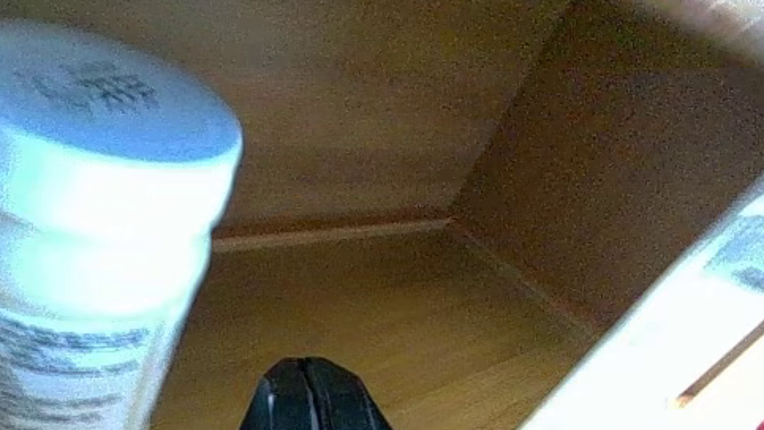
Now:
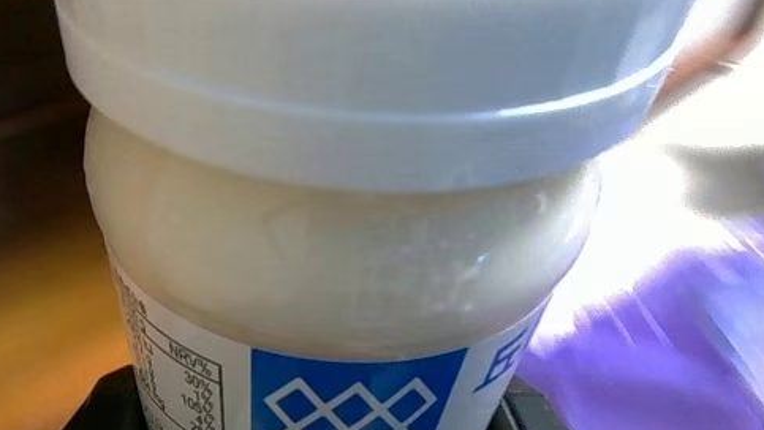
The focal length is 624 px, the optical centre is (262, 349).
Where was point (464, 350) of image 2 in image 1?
moved
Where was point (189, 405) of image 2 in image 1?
moved
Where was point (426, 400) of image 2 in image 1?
moved
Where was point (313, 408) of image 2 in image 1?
moved
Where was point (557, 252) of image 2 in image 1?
moved
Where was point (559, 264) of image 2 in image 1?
moved
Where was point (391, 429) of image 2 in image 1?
moved
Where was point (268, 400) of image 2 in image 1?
moved
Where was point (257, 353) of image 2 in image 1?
moved
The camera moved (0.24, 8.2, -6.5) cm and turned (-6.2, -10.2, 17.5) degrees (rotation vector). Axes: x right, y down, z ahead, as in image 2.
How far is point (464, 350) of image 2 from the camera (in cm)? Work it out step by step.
Same point in image 1: it moved, so can't triangulate
Depth by eye ≈ 6.1 cm
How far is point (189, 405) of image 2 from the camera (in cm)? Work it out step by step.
Same point in image 1: it moved, so can't triangulate
Depth by eye ≈ 7.0 cm
